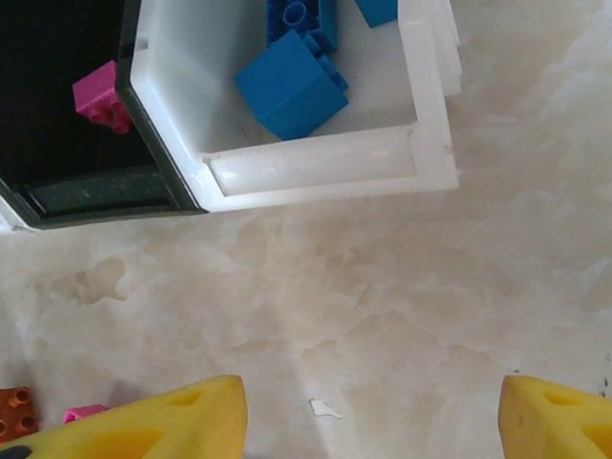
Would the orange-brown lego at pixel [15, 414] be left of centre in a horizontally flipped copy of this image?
No.
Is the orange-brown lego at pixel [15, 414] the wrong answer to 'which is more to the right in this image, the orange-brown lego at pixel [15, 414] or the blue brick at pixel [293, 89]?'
Yes.
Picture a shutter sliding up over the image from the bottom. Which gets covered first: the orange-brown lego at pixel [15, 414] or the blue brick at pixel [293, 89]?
The orange-brown lego.
